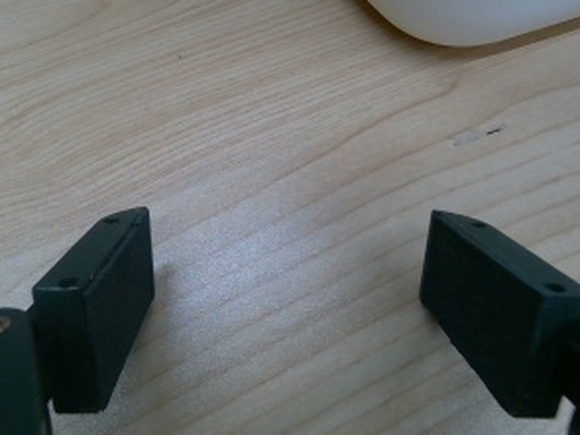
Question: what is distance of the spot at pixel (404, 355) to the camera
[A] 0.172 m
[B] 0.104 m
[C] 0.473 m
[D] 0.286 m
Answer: [B]

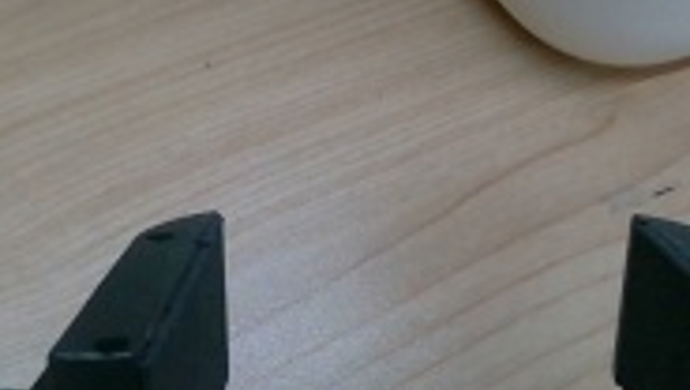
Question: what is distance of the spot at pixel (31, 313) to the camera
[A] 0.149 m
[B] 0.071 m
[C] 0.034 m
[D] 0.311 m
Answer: [A]

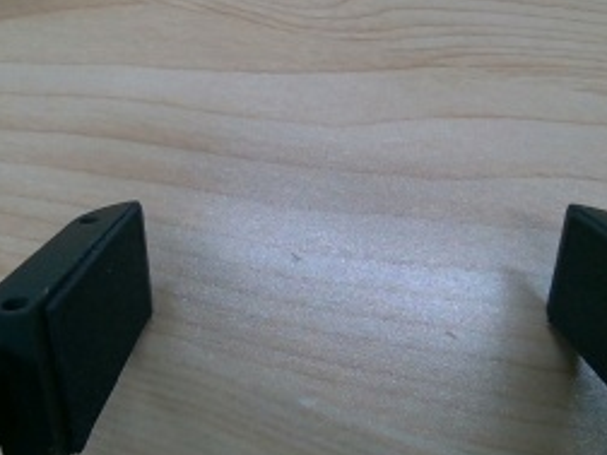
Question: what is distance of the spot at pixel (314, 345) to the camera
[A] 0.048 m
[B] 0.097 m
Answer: [B]

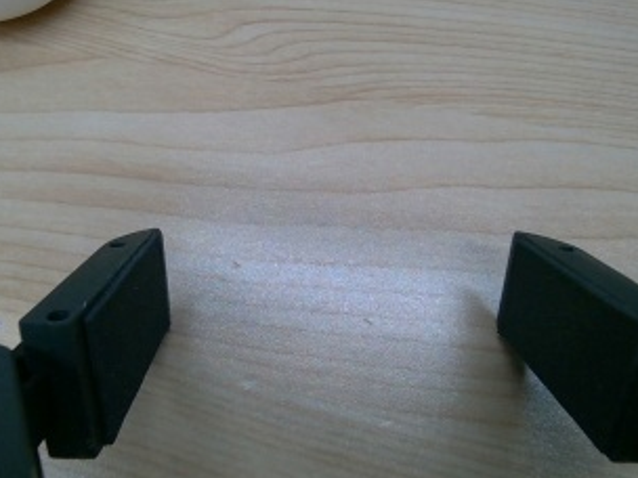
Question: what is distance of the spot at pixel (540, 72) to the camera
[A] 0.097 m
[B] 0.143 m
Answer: [B]

